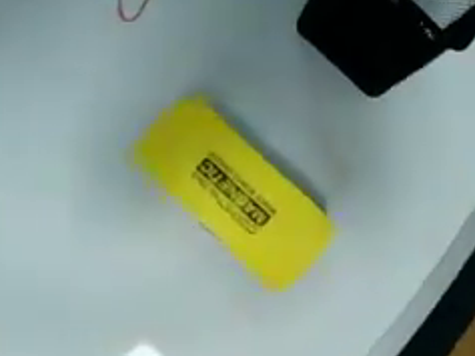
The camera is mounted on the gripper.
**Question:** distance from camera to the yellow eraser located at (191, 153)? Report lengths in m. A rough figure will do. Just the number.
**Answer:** 0.22

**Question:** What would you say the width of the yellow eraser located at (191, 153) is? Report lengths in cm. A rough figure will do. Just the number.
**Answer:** 5

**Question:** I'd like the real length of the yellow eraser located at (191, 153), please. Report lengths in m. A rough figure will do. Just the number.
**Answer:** 0.11

